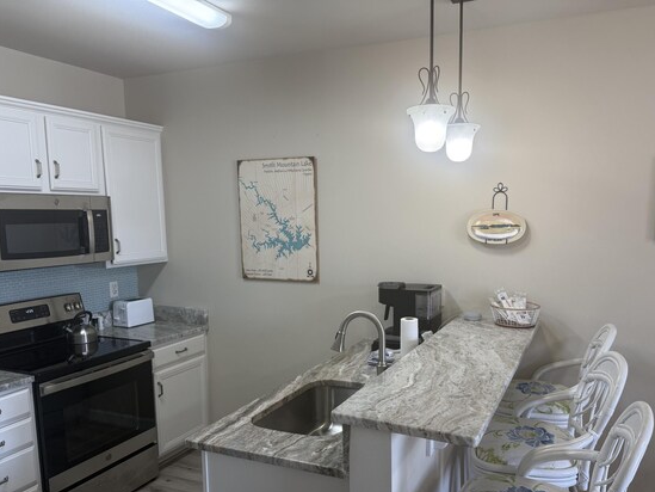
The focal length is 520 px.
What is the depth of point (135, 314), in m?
3.51
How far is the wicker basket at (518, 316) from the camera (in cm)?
256.1
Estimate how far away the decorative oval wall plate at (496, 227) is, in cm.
273.4
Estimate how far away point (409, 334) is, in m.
2.25
